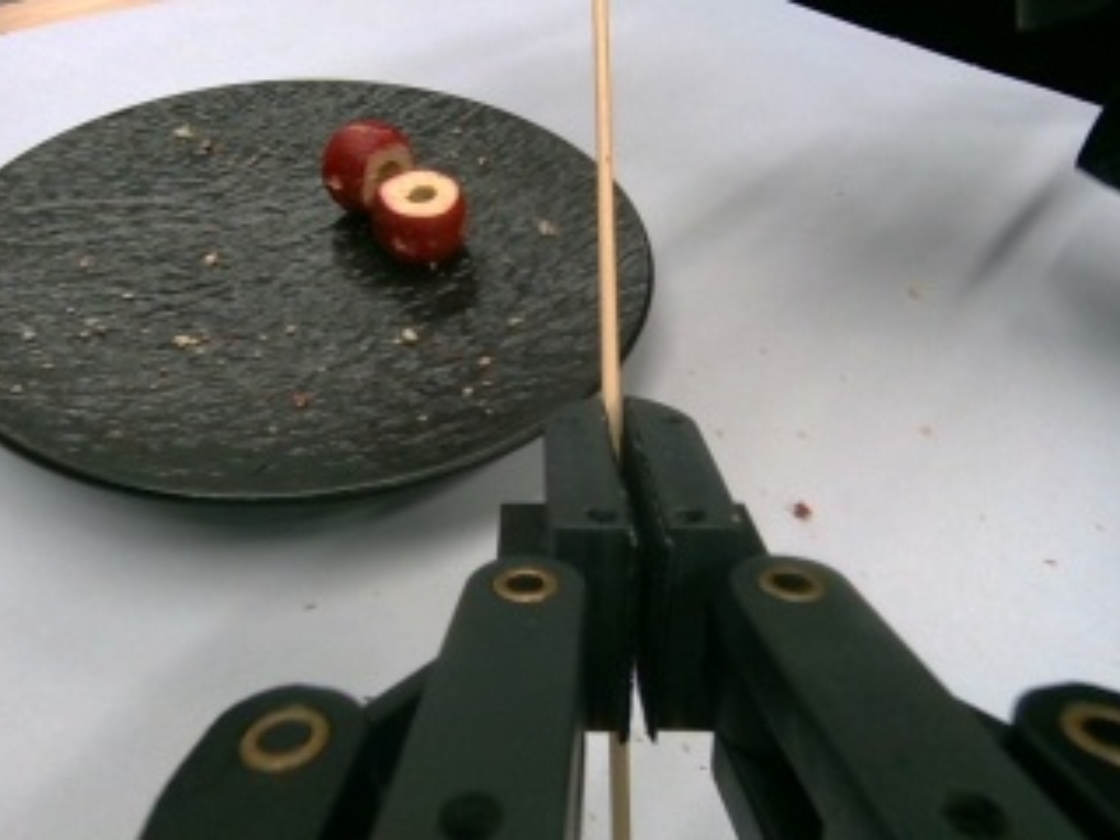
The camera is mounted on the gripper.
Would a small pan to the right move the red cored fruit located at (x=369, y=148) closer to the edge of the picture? yes
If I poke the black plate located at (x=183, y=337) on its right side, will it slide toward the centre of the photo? no
